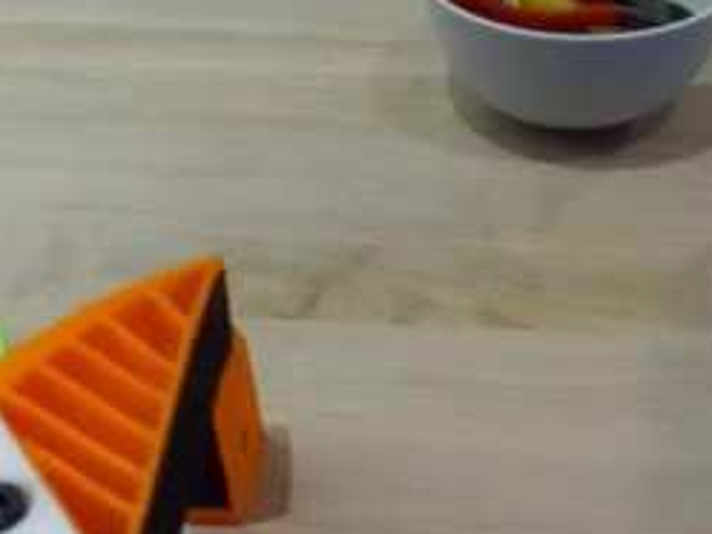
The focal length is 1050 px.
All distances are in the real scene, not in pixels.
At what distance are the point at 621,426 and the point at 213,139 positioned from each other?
24.9 cm

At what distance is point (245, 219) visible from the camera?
46.4cm

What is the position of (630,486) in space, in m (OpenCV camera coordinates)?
(0.090, 0.072, 0.342)

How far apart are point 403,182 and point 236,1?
0.205 meters

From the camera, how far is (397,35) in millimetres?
576

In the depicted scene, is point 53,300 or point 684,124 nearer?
point 53,300

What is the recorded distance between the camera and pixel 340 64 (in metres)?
0.556

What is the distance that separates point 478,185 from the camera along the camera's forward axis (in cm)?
47.0

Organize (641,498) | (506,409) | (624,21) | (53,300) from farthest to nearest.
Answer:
(624,21)
(53,300)
(506,409)
(641,498)

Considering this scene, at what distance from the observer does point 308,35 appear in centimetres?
58.2

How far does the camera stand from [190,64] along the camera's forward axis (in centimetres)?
56.5

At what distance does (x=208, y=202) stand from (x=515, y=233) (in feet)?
0.450

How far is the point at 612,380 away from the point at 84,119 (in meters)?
0.298

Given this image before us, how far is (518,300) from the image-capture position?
0.413 meters

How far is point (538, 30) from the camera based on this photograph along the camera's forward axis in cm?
46.0

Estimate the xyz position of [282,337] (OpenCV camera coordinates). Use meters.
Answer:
(-0.027, 0.026, 0.407)

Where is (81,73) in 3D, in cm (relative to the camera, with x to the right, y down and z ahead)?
(-14.3, -10.3, 56.7)

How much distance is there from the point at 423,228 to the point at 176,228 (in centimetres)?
10.6

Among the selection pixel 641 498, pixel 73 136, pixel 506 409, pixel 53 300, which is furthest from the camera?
pixel 73 136

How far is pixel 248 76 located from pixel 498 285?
20.6 centimetres

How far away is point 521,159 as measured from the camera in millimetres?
483

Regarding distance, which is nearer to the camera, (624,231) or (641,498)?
(641,498)

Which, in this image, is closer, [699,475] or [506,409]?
[699,475]
